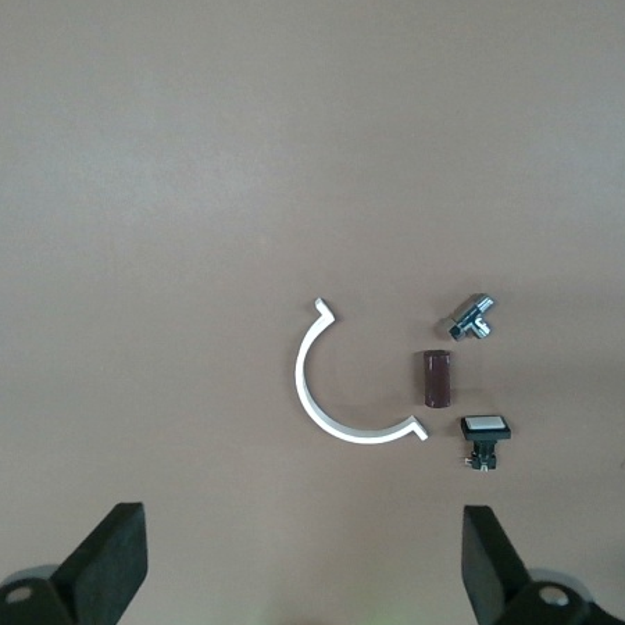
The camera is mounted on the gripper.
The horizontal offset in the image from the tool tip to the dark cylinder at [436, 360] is 11.8 cm to the right.
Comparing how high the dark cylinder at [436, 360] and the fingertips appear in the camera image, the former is higher.
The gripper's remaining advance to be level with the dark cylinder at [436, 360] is 43.0 cm.
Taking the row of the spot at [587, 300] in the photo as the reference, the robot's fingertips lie below it.
